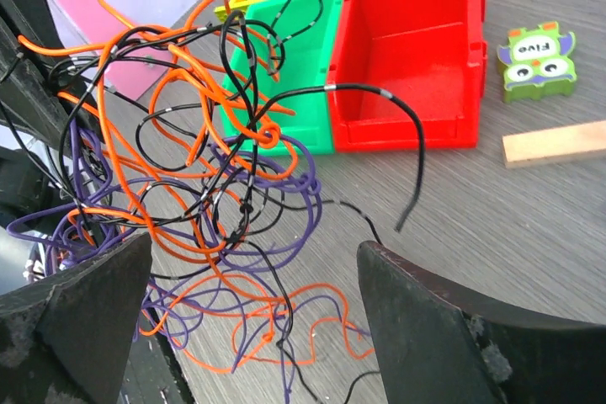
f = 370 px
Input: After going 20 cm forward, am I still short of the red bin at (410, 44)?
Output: yes
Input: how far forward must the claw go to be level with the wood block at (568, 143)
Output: approx. 12.9 cm
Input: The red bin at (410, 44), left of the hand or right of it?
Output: right
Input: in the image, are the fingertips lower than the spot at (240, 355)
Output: no
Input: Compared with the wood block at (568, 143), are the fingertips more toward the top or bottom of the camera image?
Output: bottom
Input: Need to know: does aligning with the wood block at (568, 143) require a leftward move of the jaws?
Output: no
